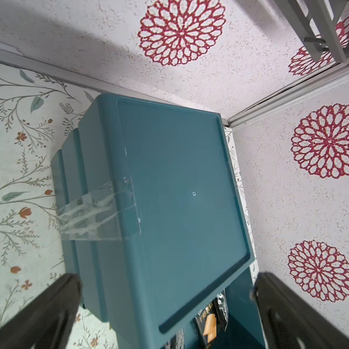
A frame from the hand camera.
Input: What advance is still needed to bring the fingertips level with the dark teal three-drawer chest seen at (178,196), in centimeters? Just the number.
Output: 11.1
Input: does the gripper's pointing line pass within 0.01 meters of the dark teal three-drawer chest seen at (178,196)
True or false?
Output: false
